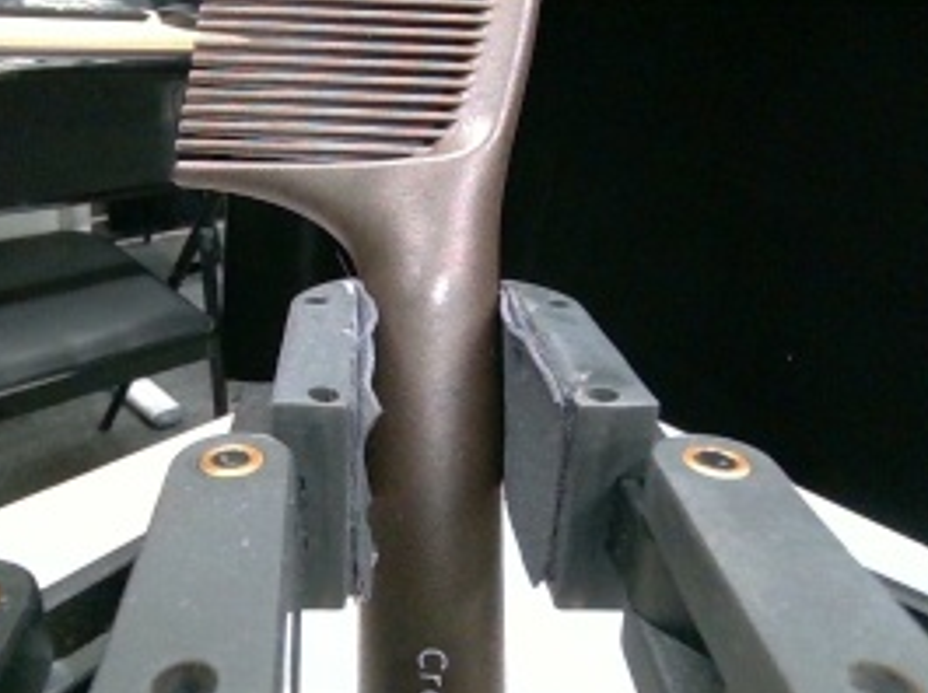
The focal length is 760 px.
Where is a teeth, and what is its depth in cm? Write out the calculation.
Pixel: (348, 8)
Edges: (201, 43), (478, 43)
Apparent size = 478 − 201 = 277 px
Actual size ≈ 4.1 cm
Distance = focal length × actual size ÷ apparent size = 760 × 4.1 ÷ 277 = 11.2 cm
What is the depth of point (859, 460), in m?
0.771
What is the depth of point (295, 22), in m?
0.112
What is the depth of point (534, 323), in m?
0.099
